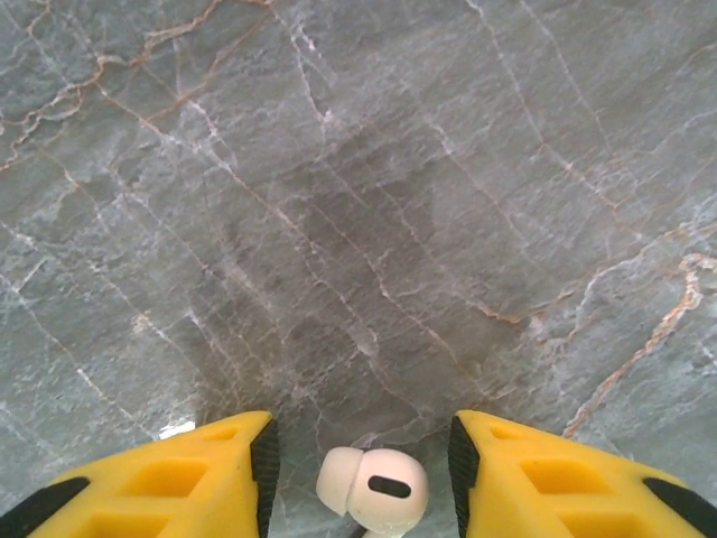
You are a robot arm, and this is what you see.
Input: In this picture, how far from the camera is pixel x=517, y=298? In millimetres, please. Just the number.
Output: 89
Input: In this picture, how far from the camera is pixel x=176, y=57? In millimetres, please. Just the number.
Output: 82
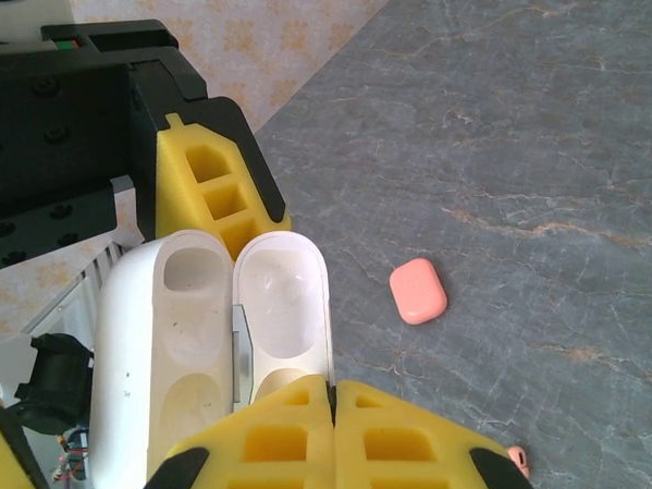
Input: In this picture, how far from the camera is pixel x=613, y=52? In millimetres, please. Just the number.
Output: 418
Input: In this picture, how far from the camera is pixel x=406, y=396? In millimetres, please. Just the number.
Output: 364
